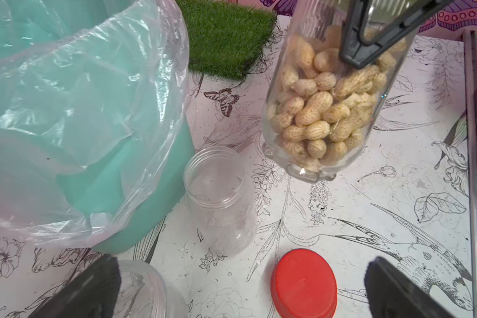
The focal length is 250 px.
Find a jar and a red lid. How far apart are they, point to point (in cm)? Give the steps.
Jar: pixel (231, 237), depth ≈ 28.6 cm
Red lid: pixel (304, 288), depth ≈ 26.5 cm
Offset across the image ≈ 8.8 cm
Depth offset = 28.6 - 26.5 = 2.1 cm
Straight-line distance = √(offset across the image² + depth offset²) = √(8.8² + 2.1²) = 9.0 cm
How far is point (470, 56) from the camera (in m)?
0.522
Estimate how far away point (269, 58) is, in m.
0.595
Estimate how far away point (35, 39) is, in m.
0.301
